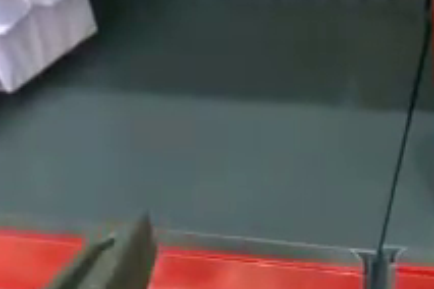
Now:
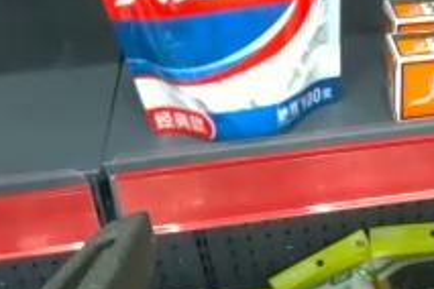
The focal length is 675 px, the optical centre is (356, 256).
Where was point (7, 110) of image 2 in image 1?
[285, 149]
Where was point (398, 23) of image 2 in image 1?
out of view
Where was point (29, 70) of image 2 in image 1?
[313, 103]
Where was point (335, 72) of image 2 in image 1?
out of view
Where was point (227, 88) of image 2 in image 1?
out of view
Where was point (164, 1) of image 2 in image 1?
out of view
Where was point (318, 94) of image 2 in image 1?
out of view
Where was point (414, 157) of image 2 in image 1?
out of view
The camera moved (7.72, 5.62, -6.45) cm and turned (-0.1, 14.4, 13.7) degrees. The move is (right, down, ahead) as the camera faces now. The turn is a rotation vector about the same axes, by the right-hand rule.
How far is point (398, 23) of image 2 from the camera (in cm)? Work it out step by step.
Same point in image 1: out of view, so can't triangulate
Depth ~ 42.8 cm
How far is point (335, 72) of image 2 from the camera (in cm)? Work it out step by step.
Same point in image 1: out of view, so can't triangulate
Depth ~ 42.5 cm
